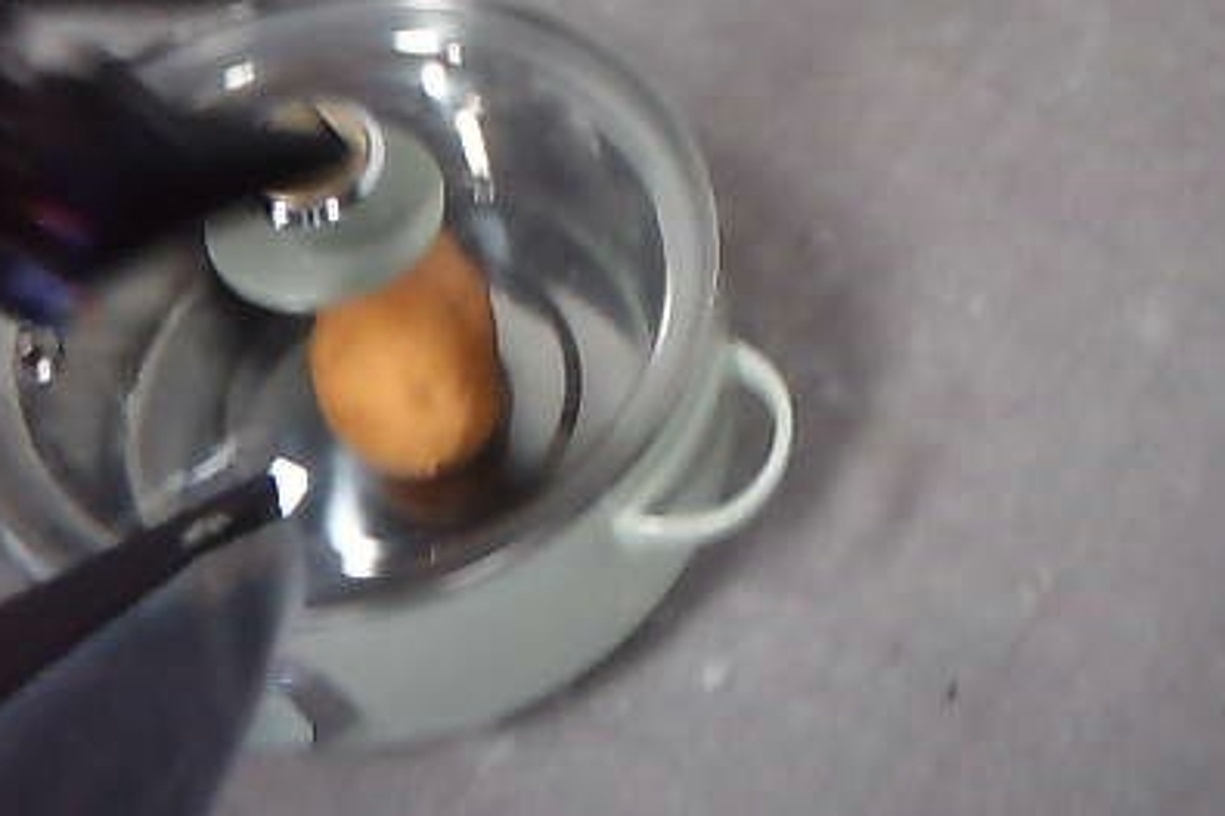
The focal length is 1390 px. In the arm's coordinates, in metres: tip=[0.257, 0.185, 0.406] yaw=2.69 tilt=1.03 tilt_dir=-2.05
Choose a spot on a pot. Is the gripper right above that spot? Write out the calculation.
Pot: pixel (612, 587)
Going straight down, the gripper lands: below the image
Offset right in the image ≈ -0.036 m
Offset up in the image ≈ 0.124 m
Image right, in the arm's axes = (cos(yaw), sin(yaw)) = (cos(2.69), sin(2.69)) = (-0.900, 0.436)
Image up, in the arm's axes = (-sin(yaw), cos(yaw)) = (-0.436, -0.900)
Move = offset right × image right + offset up × image up = -0.036 × (-0.900, 0.436) + 0.124 × (-0.436, -0.900) = (-0.022, -0.127) m
Goal = tip + move = (0.257, 0.185) + (-0.022, -0.127) = (0.235, 0.058) m
Length of the move = √((-0.022)² + (-0.127)²) = 0.129 m
Lined up (within 0.02 m)? 0.129 ≥ 0.02, so no
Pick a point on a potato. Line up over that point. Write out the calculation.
Potato: pixel (414, 373)
Going straight down, the gripper lands: below the image
Offset right in the image ≈ -0.106 m
Offset up in the image ≈ 0.187 m
Image right, in the arm's axes = (cos(yaw), sin(yaw)) = (cos(2.69), sin(2.69)) = (-0.900, 0.436)
Image up, in the arm's axes = (-sin(yaw), cos(yaw)) = (-0.436, -0.900)
Move = offset right × image right + offset up × image up = -0.106 × (-0.900, 0.436) + 0.187 × (-0.436, -0.900) = (0.014, -0.215) m
Goal = tip + move = (0.257, 0.185) + (0.014, -0.215) = (0.271, -0.030) m
Length of the move = √(0.014² + (-0.215)²) = 0.215 m
Lined up before the move (within 0.02 m)? 0.215 ≥ 0.02, so no
